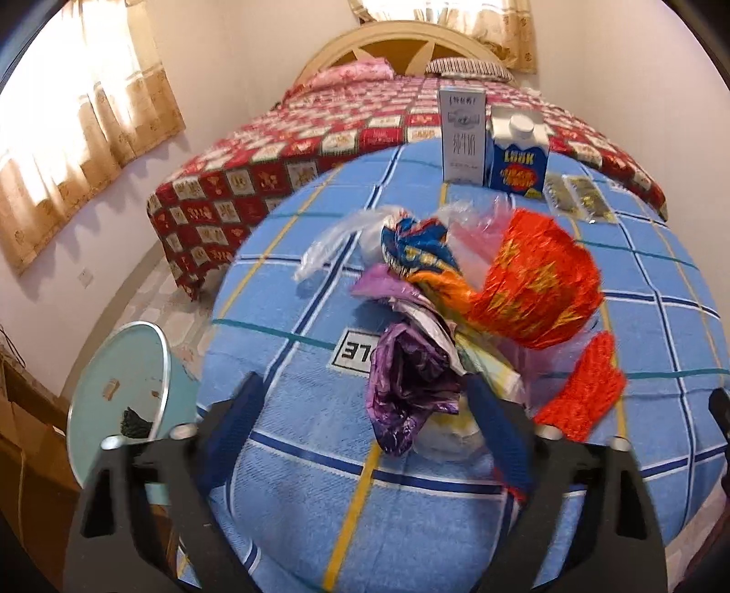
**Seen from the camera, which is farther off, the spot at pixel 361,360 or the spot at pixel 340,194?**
spot at pixel 340,194

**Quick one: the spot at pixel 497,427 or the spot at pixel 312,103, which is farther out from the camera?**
spot at pixel 312,103

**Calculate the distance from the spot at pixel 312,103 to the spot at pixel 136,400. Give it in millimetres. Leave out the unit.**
1488

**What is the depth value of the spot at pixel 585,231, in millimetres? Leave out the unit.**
242

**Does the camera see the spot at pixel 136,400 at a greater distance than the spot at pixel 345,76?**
no

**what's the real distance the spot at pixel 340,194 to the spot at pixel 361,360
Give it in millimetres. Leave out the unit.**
237

